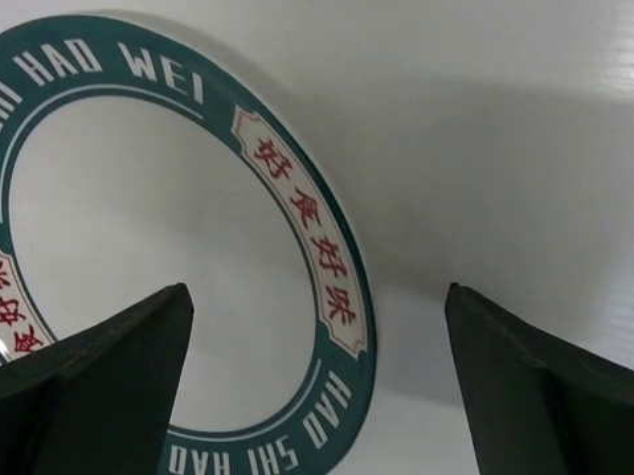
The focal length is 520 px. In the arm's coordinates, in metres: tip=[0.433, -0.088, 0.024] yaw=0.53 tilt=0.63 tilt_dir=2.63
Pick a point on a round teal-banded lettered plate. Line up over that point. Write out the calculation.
Round teal-banded lettered plate: pixel (110, 168)
Where the gripper would land: (325, 286)
Error right in the image ≈ -0.077 m
Error up in the image ≈ 0.030 m
Image right, in the arm's axes = (cos(yaw), sin(yaw)) = (cos(0.53), sin(0.53)) = (0.863, 0.506)
Image up, in the arm's axes = (-sin(yaw), cos(yaw)) = (-0.506, 0.863)
Move = error right × image right + error up × image up = -0.077 × (0.863, 0.506) + 0.030 × (-0.506, 0.863) = (-0.082, -0.013) m
Target = tip + move = (0.433, -0.088) + (-0.082, -0.013) = (0.351, -0.101) m
Length of the move = √((-0.082)² + (-0.013)²) = 0.083 m
Already lined up (within 0.02 m)? 0.083 ≥ 0.02, so no
